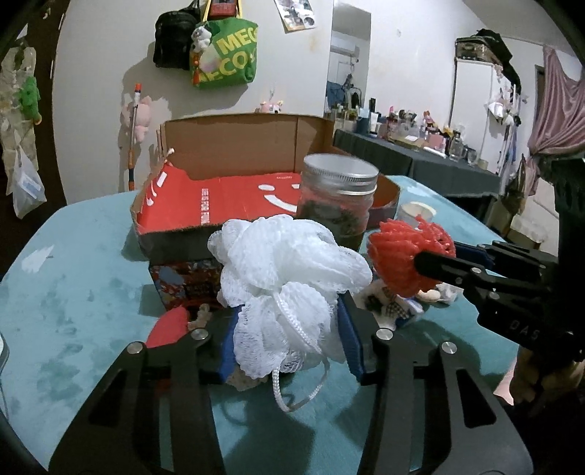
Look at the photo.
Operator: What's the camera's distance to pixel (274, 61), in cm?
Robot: 98.3
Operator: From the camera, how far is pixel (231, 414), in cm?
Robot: 11.1
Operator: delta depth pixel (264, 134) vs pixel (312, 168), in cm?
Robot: 30.1
